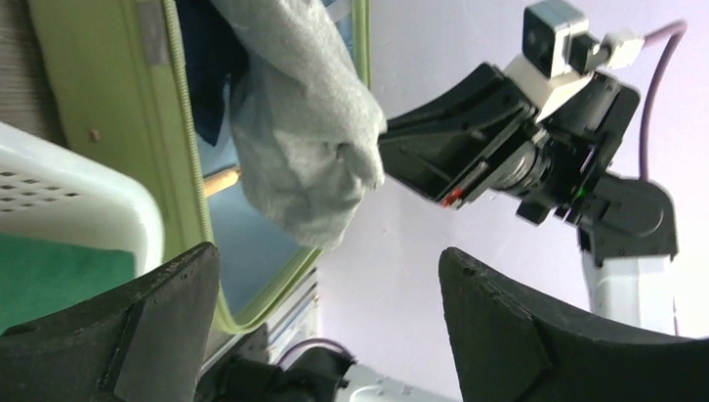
The distance between the lens and point (137, 67) is 0.224 m.
As far as I can tell, point (53, 224) is 0.213 m from the camera.
The picture puts point (190, 180) at a depth of 0.237 m.
